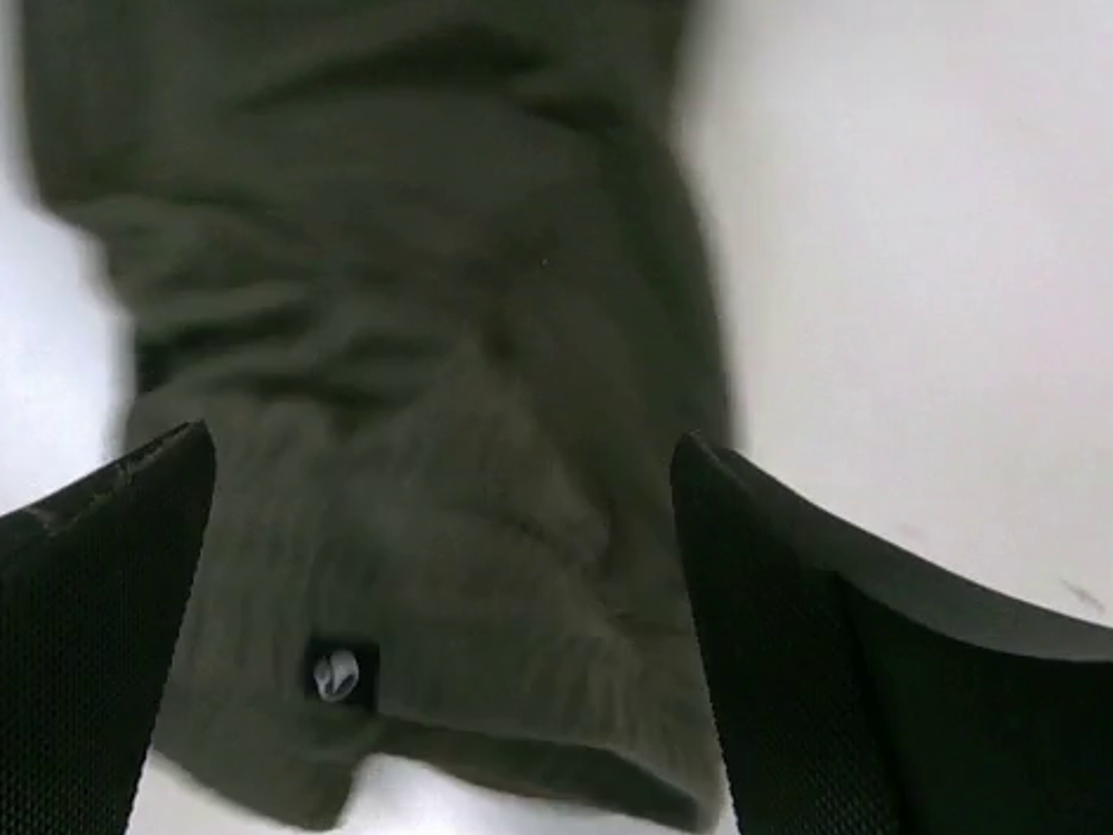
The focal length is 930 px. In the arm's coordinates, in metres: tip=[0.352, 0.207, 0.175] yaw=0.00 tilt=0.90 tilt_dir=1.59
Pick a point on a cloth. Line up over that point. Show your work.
Cloth: at (352, 17)
Spot straight below the gripper: (466, 408)
Offset right in the image ≈ -0.037 m
Offset up in the image ≈ 0.122 m
Image right, in the arm's axes = (cos(yaw), sin(yaw)) = (cos(0.00), sin(0.00)) = (1.000, 0.000)
Image up, in the arm's axes = (-sin(yaw), cos(yaw)) = (0.000, 1.000)
Move = offset right × image right + offset up × image up = -0.037 × (1.000, 0.000) + 0.122 × (0.000, 1.000) = (-0.037, 0.122) m
Goal = tip + move = (0.352, 0.207) + (-0.037, 0.122) = (0.315, 0.329) m
Distance to move = √((-0.037)² + 0.122²) = 0.127 m
Lined up before the move (within 0.02 m)? 0.127 ≥ 0.02, so no
